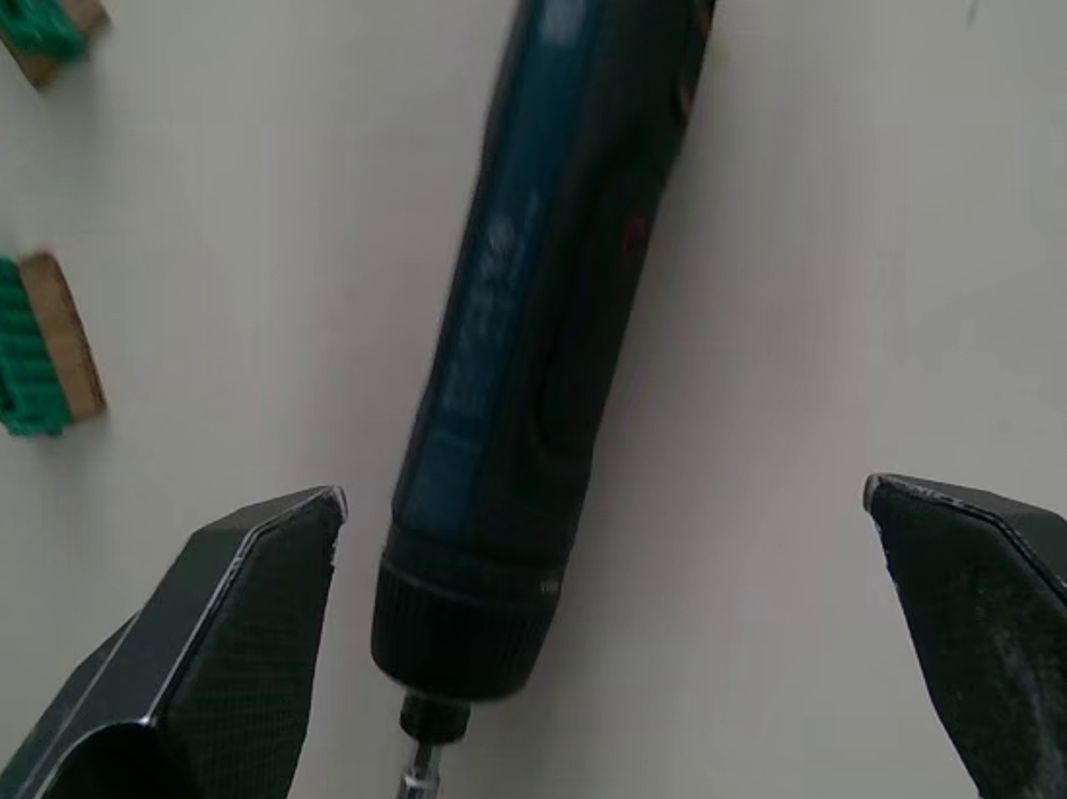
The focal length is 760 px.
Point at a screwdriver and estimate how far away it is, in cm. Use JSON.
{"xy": [527, 370], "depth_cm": 13.2}
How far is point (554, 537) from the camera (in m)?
0.145
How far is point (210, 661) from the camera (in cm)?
6.5
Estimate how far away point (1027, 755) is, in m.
0.071
